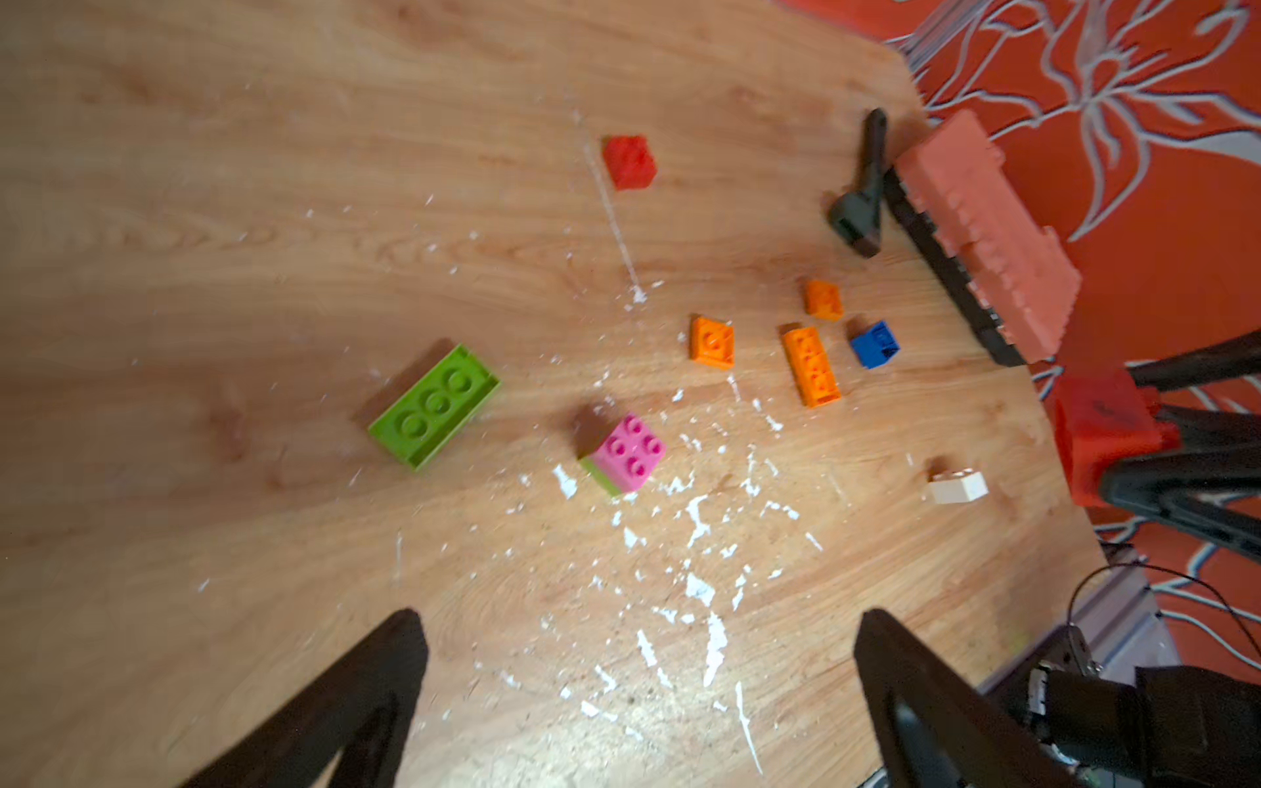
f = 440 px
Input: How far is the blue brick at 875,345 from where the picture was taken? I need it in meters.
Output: Estimated at 0.407 m.
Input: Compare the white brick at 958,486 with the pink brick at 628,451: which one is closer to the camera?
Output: The closer one is the pink brick.
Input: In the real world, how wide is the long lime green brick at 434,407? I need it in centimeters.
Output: My estimate is 3.3 cm.
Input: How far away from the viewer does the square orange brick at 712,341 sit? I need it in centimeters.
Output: About 34.0 cm from the camera.
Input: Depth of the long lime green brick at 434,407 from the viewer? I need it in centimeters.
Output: About 24.3 cm from the camera.
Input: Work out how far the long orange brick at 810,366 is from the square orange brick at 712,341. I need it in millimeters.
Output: Looks like 99 mm.
